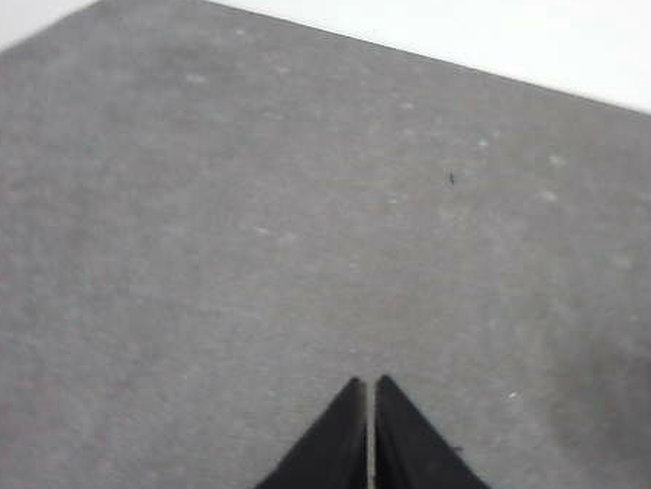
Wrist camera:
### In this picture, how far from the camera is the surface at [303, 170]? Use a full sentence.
In this image, the depth of the surface at [303, 170] is roughly 43.8 cm.

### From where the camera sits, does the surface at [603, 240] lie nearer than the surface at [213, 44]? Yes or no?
Yes.

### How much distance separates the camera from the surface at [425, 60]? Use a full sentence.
The z-distance from the camera to the surface at [425, 60] is 68.8 cm.

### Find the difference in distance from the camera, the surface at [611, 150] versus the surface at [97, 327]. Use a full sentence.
The additional distance from the camera to the surface at [611, 150], beyond the surface at [97, 327], is 29.7 cm.

